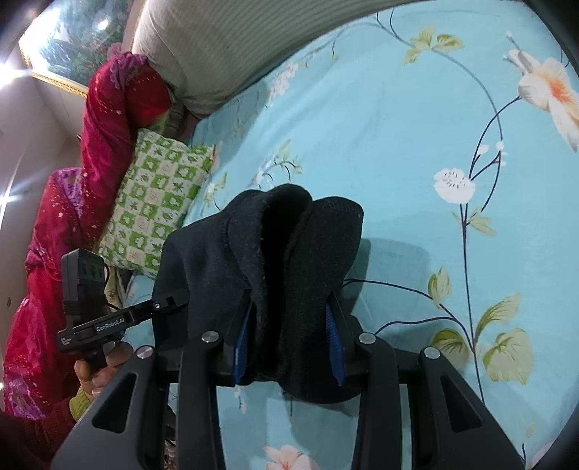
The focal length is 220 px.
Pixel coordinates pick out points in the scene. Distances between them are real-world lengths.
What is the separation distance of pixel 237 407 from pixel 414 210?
0.27 metres

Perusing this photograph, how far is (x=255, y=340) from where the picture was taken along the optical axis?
3.72 inches

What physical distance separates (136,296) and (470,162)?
2.063 ft

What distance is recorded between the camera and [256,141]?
317mm

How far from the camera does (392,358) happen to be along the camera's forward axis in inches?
2.43

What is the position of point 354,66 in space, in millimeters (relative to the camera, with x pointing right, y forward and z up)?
(76, 187, 193)

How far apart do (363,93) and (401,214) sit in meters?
0.13

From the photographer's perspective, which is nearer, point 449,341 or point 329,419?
point 449,341

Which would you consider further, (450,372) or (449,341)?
(449,341)

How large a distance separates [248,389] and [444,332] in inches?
7.82

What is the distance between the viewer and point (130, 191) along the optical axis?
1.355 ft

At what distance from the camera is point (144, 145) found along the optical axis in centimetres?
42.2

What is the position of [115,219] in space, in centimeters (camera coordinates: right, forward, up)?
(-39.8, 40.6, 4.4)

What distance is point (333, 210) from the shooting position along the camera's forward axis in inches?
4.59

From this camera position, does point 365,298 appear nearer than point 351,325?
No

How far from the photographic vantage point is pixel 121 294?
477mm

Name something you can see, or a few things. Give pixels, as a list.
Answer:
- red quilt [54,217]

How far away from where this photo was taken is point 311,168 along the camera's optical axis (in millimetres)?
223
